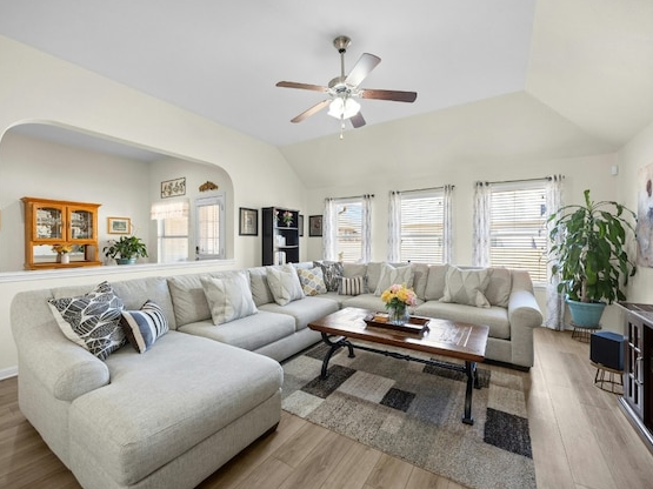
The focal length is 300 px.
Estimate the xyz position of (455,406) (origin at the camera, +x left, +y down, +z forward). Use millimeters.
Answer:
(-963, 1211, 2298)

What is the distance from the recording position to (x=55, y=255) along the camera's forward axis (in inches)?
203

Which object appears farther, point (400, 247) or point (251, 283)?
point (400, 247)

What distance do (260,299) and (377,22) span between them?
9.53 feet

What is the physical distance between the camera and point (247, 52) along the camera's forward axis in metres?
2.82

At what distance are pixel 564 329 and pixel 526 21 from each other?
385 cm

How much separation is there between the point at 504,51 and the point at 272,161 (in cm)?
391

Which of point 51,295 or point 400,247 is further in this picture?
point 400,247

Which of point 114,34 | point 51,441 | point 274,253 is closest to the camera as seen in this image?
point 51,441

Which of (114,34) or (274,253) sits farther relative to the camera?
(274,253)

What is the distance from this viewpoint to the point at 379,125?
4.69 metres

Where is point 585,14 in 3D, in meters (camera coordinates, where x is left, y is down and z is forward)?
(-1.78, -1.58, 2.15)

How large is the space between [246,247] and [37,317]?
337 cm

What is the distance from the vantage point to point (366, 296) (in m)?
4.14

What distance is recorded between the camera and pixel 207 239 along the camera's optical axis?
5.71 m

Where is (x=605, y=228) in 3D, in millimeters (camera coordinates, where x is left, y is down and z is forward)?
(-3238, -185, 3642)

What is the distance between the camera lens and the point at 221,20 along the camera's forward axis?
7.90 feet

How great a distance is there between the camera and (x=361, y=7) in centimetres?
228

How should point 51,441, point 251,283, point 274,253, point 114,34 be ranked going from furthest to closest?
point 274,253, point 251,283, point 114,34, point 51,441

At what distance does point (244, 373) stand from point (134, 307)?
119cm

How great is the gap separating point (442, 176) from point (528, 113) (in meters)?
1.50

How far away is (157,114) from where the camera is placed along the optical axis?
376 cm

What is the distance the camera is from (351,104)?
2597 mm
